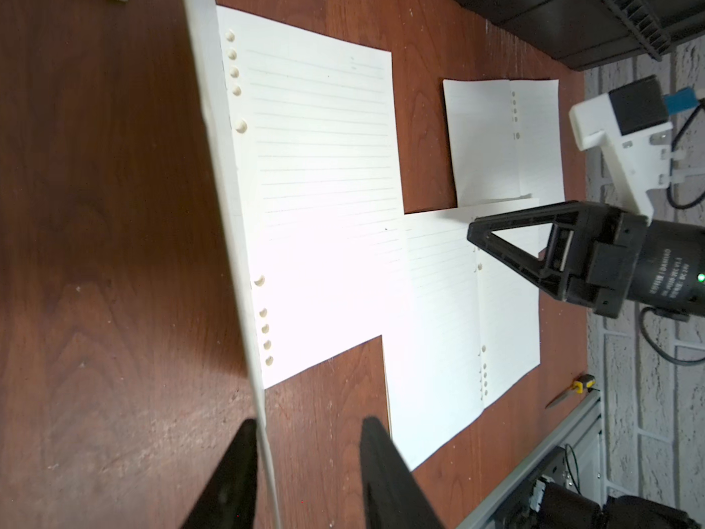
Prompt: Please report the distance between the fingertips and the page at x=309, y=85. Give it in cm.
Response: 19.8

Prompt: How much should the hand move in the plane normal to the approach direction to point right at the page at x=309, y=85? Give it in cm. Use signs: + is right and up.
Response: [-0.4, 6.8]

